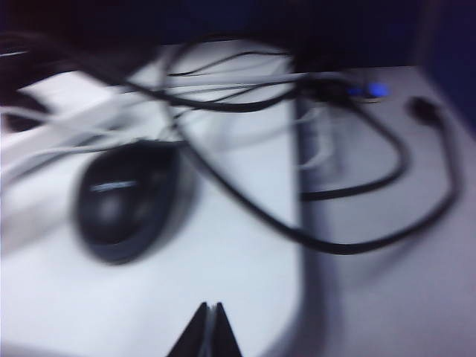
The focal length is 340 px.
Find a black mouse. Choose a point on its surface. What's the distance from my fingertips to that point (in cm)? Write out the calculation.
Where the fingertips would meet: at (210, 309), depth ~ 9.6 cm
Black mouse: at (128, 191), depth ~ 18.9 cm
Forward = object depth - fingertip depth = 18.9 - 9.6 = 9.3 cm
Right of the fingertips ~ -5.5 cm
Down from the fingertips ~ -2.9 cm
Total distance = sqrt(forward**2 + right**2 + down**2) = sqrt(9.3**2 + (-5.5)**2 + (-2.9)**2) = 11.2 cm
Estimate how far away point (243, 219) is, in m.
0.210
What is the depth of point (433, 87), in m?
0.468
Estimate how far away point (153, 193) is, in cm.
19.3
